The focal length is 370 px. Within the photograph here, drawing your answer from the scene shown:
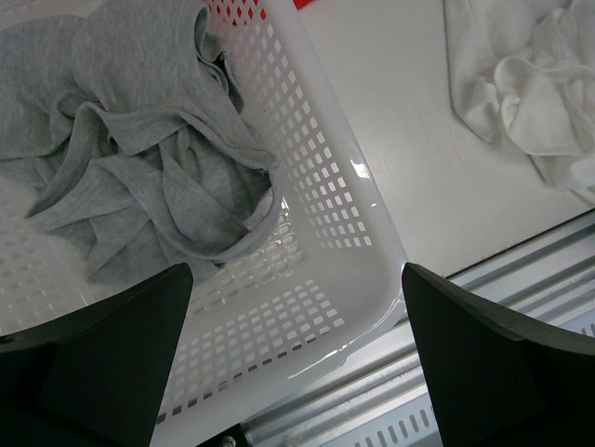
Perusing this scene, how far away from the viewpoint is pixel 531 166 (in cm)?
35.4

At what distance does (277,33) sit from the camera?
0.221 m

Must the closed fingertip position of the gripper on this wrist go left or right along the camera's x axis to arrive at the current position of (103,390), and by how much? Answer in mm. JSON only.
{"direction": "left", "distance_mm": 45}

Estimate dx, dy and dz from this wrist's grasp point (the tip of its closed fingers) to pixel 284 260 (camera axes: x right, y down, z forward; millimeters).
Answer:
(-11, 10, 169)

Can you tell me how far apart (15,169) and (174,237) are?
125 millimetres

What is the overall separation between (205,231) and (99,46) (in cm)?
13.4

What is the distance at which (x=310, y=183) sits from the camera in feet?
0.901

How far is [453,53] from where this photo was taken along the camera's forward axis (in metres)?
0.339

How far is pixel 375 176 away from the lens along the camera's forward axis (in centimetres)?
33.2

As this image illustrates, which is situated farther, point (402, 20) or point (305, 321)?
point (402, 20)

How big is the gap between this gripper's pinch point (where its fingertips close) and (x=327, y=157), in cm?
10.9

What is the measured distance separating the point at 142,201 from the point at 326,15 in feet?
0.752

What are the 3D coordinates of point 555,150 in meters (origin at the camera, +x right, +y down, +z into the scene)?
(0.224, -0.069, 0.317)

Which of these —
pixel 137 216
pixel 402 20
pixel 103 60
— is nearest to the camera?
pixel 103 60

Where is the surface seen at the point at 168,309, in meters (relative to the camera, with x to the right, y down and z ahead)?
(-0.046, 0.028, 0.126)

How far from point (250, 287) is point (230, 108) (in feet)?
0.479

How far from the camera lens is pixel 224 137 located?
25.0 centimetres

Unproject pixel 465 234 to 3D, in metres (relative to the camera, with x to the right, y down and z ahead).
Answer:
(0.157, 0.005, 0.345)

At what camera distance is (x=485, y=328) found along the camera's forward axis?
8.4 centimetres

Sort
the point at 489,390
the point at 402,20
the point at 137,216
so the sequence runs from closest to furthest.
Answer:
1. the point at 489,390
2. the point at 137,216
3. the point at 402,20

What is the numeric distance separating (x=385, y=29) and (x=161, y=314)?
0.323 m

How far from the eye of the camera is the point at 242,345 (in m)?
0.263

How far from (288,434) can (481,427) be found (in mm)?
276

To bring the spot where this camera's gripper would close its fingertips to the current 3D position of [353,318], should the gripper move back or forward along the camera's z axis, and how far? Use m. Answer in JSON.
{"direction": "forward", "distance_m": 0.086}

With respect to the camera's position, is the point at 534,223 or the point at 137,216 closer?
the point at 137,216

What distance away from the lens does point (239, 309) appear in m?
0.308

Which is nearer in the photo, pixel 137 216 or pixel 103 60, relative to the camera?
pixel 103 60
